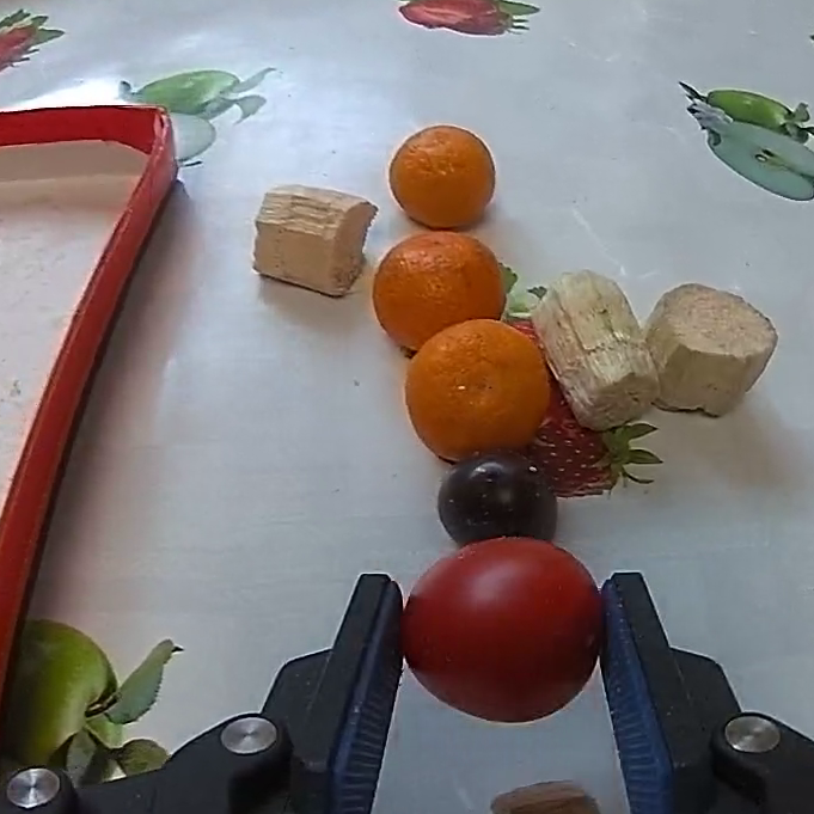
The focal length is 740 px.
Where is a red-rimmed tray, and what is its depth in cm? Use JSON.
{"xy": [71, 383], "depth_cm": 16.8}
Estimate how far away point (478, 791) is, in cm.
14.2
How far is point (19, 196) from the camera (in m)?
0.235
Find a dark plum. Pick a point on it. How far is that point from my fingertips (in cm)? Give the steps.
Where the fingertips would meet: at (495, 597), depth ~ 13.1 cm
Dark plum: at (496, 497), depth ~ 16.1 cm
Forward = object depth - fingertip depth = 16.1 - 13.1 = 3.0 cm
Right of the fingertips ~ 0.0 cm
Down from the fingertips ~ -1.5 cm
Straight-line distance = sqrt(forward**2 + right**2 + down**2) = sqrt(3.0**2 + 0.0**2 + (-1.5)**2) = 3.4 cm
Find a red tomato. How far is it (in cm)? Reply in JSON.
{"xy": [502, 643], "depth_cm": 10.5}
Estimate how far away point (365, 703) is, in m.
0.085
